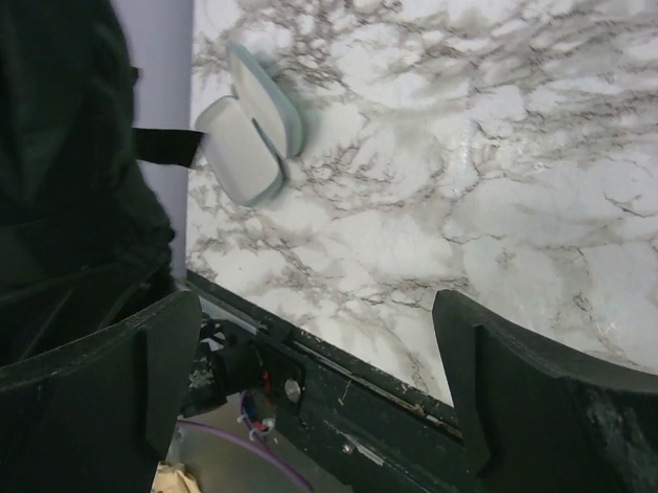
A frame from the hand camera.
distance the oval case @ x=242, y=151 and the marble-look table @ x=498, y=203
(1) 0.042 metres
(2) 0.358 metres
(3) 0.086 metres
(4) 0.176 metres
(2)
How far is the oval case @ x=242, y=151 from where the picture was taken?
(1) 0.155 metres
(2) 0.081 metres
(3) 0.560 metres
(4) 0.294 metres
(3)
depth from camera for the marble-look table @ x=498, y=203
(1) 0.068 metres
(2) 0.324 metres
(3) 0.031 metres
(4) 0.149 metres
(2)
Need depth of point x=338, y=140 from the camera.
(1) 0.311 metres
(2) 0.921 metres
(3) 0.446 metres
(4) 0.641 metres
(3)
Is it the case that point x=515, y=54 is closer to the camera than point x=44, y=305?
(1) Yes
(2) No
(2)
